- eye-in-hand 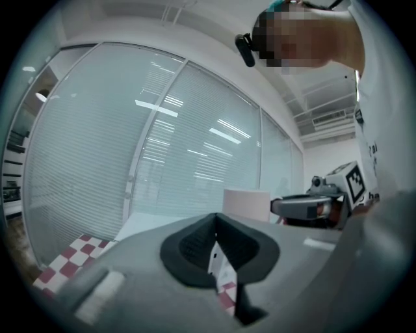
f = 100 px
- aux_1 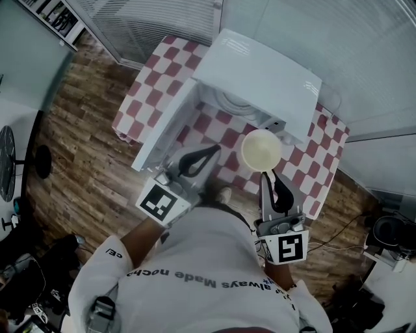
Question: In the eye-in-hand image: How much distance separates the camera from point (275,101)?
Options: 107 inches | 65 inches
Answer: 65 inches

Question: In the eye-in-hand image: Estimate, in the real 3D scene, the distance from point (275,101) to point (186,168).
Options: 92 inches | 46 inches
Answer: 92 inches

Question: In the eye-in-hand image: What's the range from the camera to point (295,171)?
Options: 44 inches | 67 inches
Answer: 67 inches

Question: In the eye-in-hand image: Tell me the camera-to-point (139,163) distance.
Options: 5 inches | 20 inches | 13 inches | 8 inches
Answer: 20 inches

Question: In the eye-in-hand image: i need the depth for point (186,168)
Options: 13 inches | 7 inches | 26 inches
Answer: 26 inches

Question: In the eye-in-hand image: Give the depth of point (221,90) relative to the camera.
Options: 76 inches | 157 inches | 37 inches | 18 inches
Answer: 37 inches

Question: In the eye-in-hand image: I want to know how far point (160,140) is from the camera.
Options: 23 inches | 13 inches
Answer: 23 inches

